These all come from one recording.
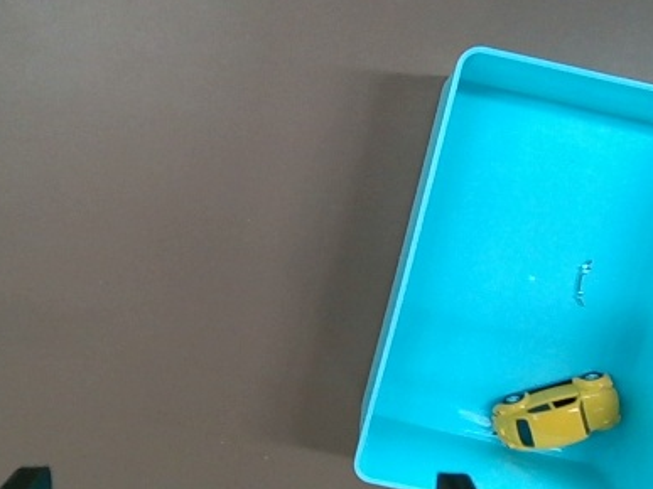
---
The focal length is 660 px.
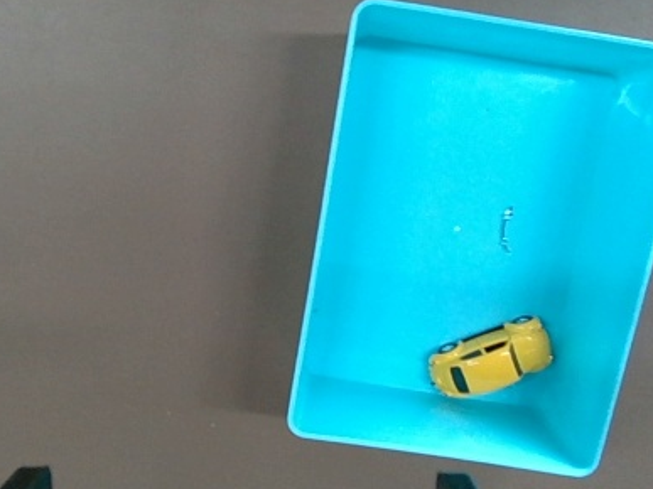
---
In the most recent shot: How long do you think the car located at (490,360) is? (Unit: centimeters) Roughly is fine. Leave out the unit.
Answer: 11
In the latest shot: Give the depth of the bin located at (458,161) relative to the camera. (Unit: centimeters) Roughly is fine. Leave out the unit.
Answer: 56
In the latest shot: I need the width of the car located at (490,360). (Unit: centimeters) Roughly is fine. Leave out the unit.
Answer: 5
